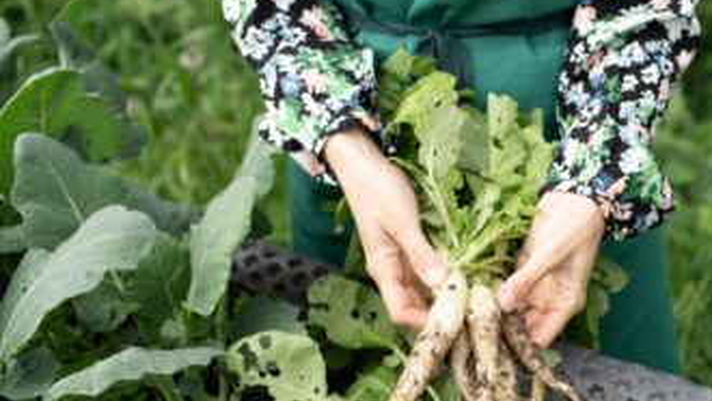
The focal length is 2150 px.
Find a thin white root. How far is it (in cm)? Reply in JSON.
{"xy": [408, 378], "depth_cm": 178.2}
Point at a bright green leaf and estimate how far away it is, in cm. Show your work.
Pixel: (225, 229)
Endpoints: (190, 309), (262, 143)
Span in pixels = √((262 − 190)² + (309 − 143)²) = 181 px
Actual span ≈ 15.7 cm
Distance = focal length × actual span / span in pixels = 2150 × 15.7 / 181 = 186.5 cm
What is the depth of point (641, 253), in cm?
213.1
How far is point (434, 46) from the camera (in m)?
1.97
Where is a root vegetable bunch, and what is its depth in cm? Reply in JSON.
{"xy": [477, 251], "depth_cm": 184.8}
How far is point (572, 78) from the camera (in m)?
1.96
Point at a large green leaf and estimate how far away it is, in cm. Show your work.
Pixel: (74, 192)
Endpoints: (16, 180), (193, 218)
Span in pixels = √((193 − 16)² + (218 − 180)²) = 181 px
Actual span ≈ 15.8 cm
Distance = focal length × actual span / span in pixels = 2150 × 15.8 / 181 = 187.7 cm
